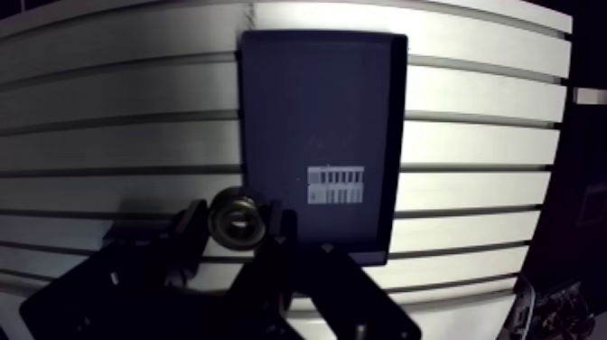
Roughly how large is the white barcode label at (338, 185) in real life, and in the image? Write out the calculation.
Physical size ≈ 5.0 cm
Edge pixels: (308, 185), (363, 185)
Size in pixels = 363 − 308 = 55 px
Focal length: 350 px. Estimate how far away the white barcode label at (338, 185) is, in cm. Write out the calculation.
Distance from the camera = focal length × physical size ÷ size in pixels = 350 × 5.0 ÷ 55 = 31.8 cm
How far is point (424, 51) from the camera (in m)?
0.271
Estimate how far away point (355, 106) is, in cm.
28.3
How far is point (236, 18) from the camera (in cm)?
25.7
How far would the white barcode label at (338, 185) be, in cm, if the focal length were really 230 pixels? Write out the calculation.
Distance from the camera = focal length × physical size ÷ size in pixels = 230 × 5.0 ÷ 55 = 20.9 cm
